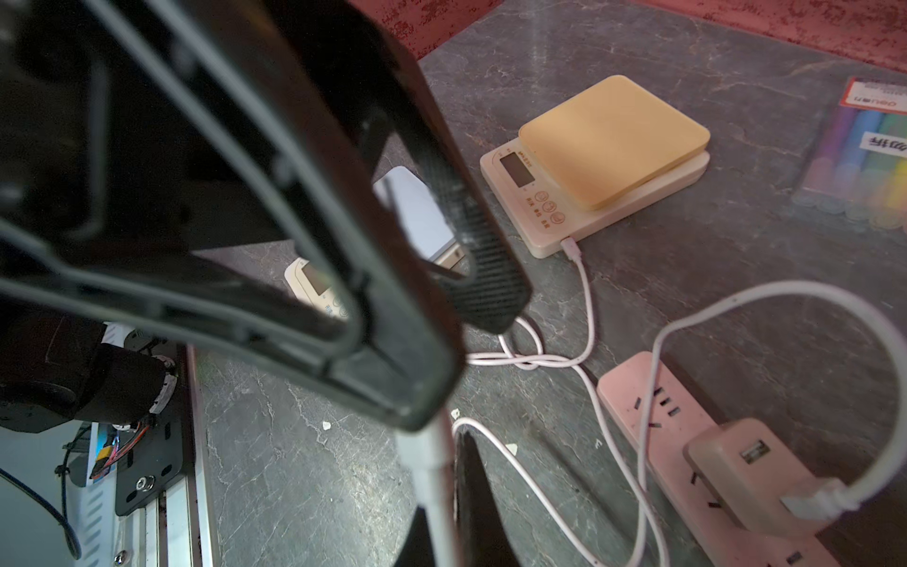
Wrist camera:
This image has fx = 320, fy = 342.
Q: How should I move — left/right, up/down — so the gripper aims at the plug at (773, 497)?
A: 13.8 cm to the right; 5.1 cm down.
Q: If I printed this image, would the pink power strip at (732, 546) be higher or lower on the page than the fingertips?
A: Lower.
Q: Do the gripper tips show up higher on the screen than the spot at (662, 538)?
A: Yes.
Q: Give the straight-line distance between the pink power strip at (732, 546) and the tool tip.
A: 17.9 cm.
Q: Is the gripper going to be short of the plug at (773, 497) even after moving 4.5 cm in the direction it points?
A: No.
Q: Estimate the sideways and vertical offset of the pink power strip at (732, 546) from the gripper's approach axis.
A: 14.6 cm to the right; 10.0 cm down.
